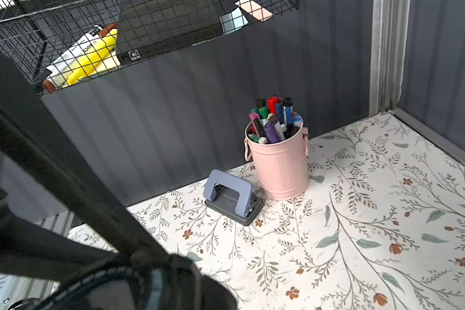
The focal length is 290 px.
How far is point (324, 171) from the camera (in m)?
0.529
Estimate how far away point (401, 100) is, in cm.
64.1
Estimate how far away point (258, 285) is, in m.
0.401
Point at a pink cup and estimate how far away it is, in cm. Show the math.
Pixel: (279, 159)
Endpoints: (254, 162), (306, 162)
Span in pixels = 306 - 254 = 52 px
True span ≈ 8.6 cm
Depth = focal length × true span / span in pixels = 290 × 8.6 / 52 = 48.0 cm
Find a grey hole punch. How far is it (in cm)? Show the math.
Pixel: (231, 198)
Endpoints: (206, 183), (260, 210)
Span in pixels = √((260 - 206)² + (210 - 183)²) = 60 px
True span ≈ 11.1 cm
Depth = focal length × true span / span in pixels = 290 × 11.1 / 60 = 53.6 cm
